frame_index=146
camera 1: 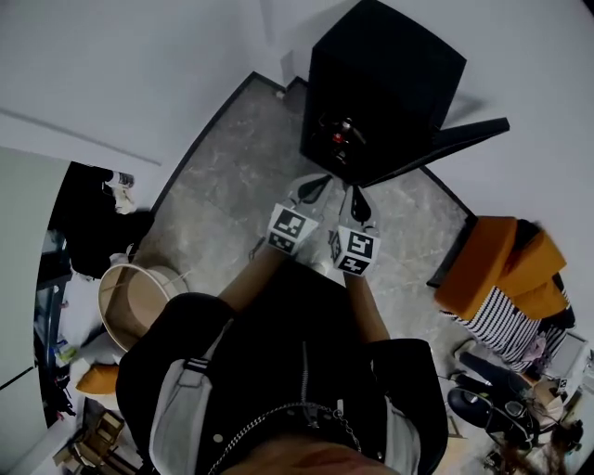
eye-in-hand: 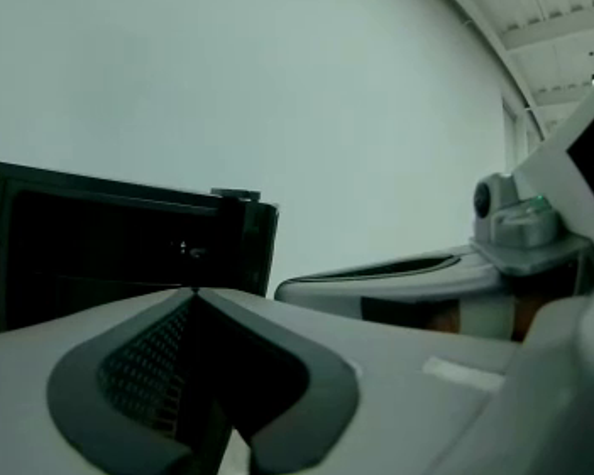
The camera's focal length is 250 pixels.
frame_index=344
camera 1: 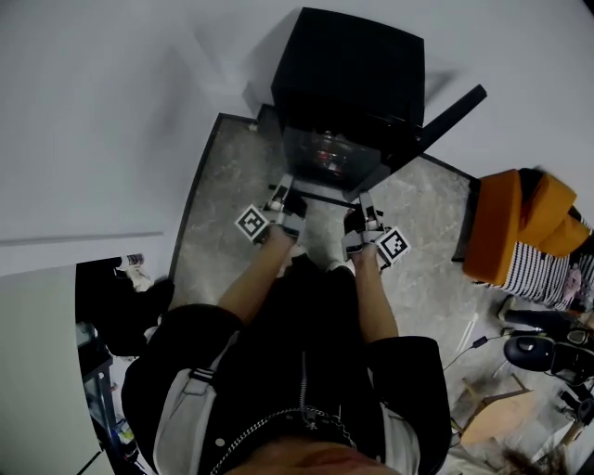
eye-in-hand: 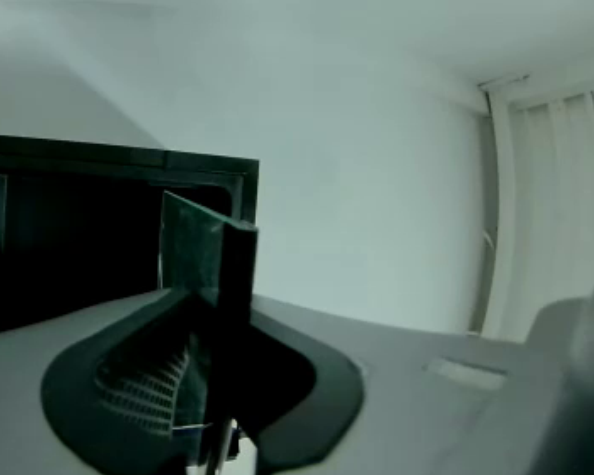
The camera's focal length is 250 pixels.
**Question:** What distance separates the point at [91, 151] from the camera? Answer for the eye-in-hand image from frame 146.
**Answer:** 20.4 inches

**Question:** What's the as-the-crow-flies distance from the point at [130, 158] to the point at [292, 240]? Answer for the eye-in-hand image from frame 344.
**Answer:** 25.5 inches

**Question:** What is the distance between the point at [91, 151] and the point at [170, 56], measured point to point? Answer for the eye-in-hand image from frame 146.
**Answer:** 15.3 inches

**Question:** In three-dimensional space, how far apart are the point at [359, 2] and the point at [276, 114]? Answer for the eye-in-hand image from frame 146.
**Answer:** 34.4 inches

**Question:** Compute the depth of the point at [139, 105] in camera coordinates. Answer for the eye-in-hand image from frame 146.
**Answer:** 22.3 inches

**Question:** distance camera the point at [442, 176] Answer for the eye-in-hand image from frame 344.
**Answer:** 49.9 inches

